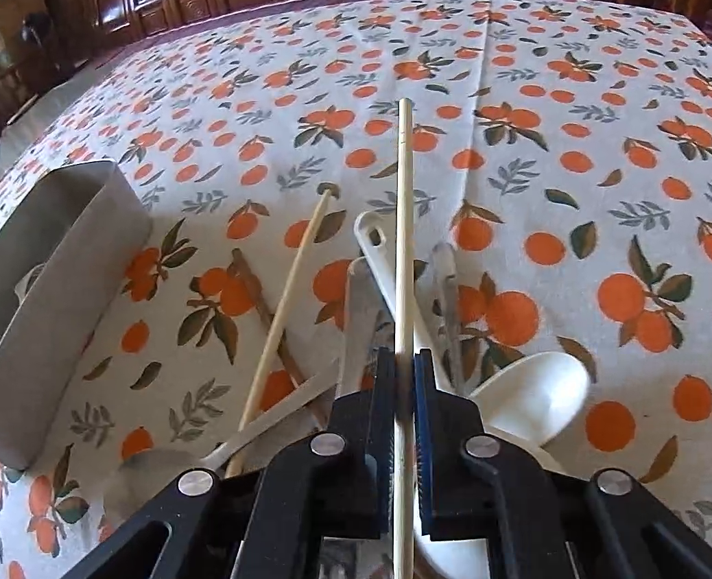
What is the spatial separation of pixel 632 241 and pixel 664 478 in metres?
0.122

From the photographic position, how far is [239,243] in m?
0.244

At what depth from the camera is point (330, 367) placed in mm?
183

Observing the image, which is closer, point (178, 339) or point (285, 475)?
point (285, 475)

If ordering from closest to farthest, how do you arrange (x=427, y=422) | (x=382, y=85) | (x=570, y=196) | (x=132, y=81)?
(x=427, y=422) < (x=570, y=196) < (x=382, y=85) < (x=132, y=81)

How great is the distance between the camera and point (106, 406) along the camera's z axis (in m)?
0.195

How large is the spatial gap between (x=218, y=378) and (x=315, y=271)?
73mm

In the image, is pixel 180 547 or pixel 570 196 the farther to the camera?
pixel 570 196

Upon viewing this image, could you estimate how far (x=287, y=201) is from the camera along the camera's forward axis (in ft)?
0.845

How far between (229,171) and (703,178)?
0.332 meters

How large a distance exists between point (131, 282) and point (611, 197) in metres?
0.298

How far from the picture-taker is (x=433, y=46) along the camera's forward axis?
14.44 inches

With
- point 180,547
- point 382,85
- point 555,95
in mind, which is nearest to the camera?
point 180,547

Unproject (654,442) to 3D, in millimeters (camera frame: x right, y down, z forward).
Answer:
(113, 63, 126)

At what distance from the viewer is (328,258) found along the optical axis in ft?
0.725

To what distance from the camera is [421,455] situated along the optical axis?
0.269 ft

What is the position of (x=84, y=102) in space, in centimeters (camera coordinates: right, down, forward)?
(-48.5, -30.8, 57.1)

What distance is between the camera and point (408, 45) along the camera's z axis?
37.7 cm

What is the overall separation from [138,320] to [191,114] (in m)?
0.252

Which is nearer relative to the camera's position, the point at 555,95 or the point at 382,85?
the point at 555,95

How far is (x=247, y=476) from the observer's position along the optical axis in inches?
3.14

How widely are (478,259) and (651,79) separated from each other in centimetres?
27.2

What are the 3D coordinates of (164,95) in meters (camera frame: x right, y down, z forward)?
(-0.246, -0.235, 0.451)
